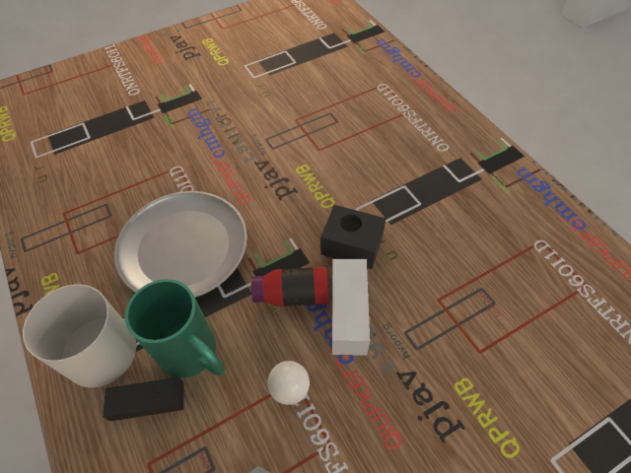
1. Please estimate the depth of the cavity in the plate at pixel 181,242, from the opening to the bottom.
around 1.2 centimetres
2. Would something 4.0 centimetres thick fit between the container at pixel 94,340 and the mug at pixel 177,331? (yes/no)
no
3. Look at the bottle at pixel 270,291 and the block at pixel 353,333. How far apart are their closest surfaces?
around 0.5 centimetres
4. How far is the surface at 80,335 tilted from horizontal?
around 1 deg
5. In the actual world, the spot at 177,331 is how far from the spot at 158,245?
around 20.0 centimetres
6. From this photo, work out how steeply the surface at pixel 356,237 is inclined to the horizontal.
around 0 deg
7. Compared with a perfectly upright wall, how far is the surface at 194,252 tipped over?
around 90 deg
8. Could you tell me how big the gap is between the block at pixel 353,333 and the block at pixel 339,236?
around 1.4 centimetres
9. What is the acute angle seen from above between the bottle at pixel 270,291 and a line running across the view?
around 3 deg
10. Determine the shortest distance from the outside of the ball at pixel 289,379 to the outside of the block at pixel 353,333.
around 3.7 centimetres
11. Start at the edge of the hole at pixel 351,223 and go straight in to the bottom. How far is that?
around 1.2 centimetres
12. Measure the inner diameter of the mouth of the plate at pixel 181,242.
around 15.7 centimetres
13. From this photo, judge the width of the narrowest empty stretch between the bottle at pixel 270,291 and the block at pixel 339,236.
around 2.9 centimetres
